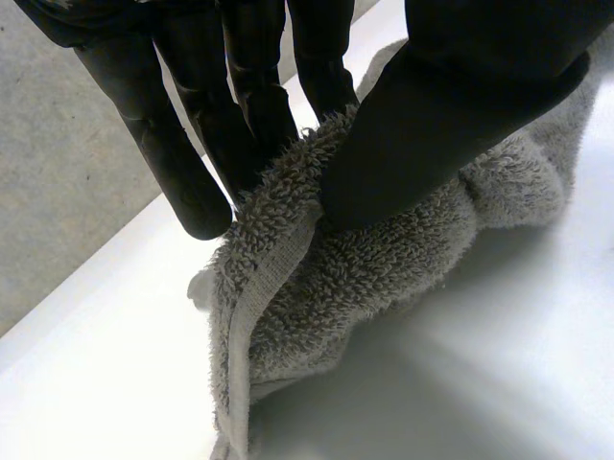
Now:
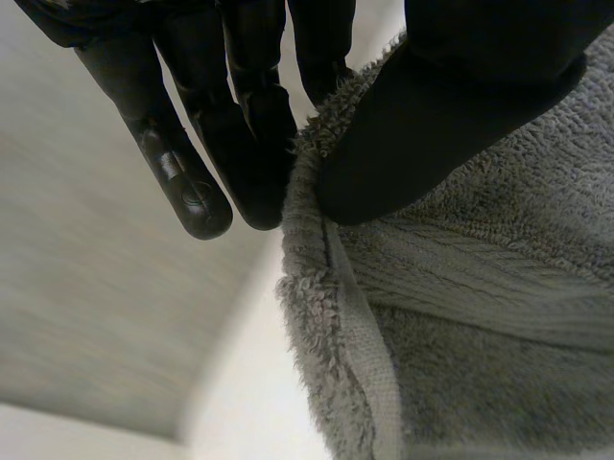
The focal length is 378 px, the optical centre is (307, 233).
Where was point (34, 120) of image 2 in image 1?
out of view
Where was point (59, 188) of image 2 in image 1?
out of view
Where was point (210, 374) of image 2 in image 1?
[24, 318]
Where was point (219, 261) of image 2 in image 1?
[71, 212]
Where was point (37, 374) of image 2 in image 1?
out of view
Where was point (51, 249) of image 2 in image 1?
out of view
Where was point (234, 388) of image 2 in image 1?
[33, 334]
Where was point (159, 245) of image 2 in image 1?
[9, 177]
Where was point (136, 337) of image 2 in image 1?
out of view
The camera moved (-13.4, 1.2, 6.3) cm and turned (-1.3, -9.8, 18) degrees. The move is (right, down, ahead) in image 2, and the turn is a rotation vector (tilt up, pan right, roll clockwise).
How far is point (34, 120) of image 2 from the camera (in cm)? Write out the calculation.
Same point in image 1: out of view, so can't triangulate
Depth by eye: about 49.7 cm
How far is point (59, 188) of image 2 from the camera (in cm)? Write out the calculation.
Same point in image 1: out of view, so can't triangulate
Depth by eye: about 51.8 cm
